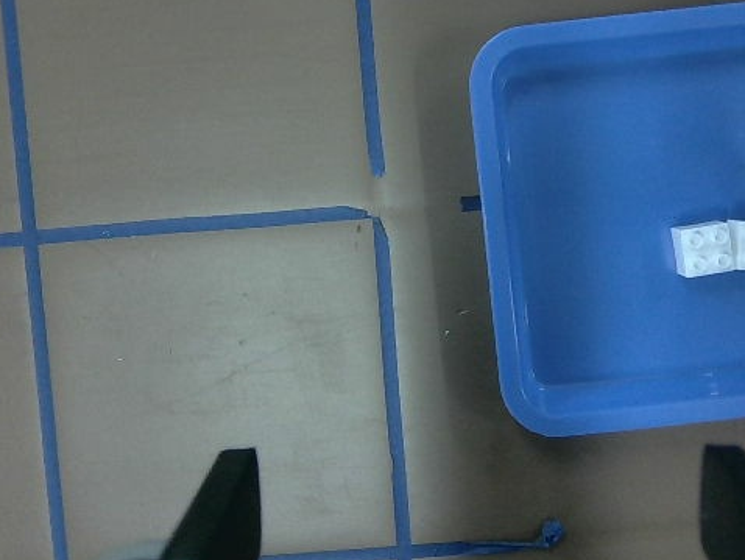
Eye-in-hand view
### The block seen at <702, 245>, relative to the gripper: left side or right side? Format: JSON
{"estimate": "right"}

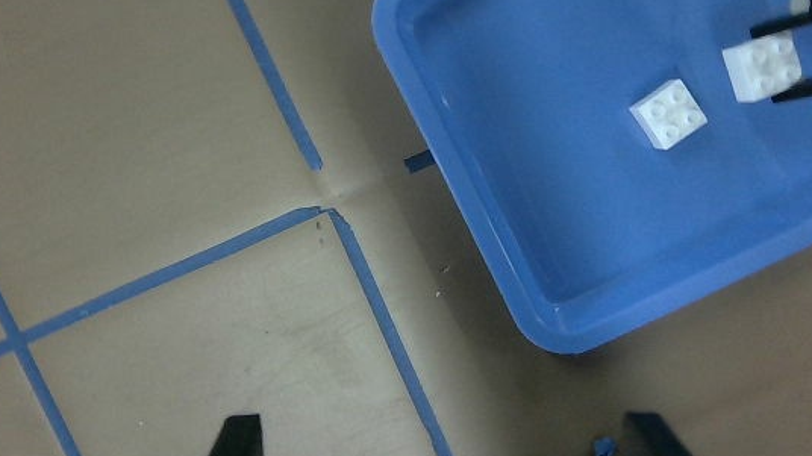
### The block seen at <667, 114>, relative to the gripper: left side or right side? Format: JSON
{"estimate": "right"}

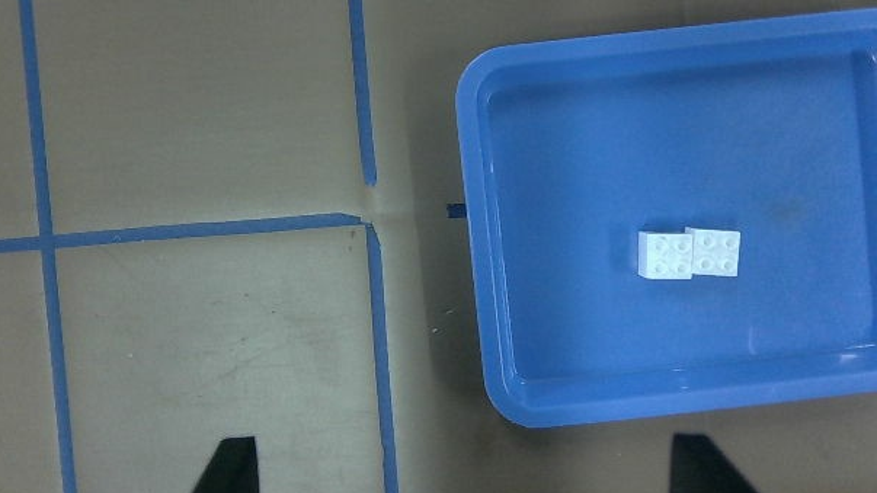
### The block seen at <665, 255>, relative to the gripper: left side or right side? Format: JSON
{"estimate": "right"}

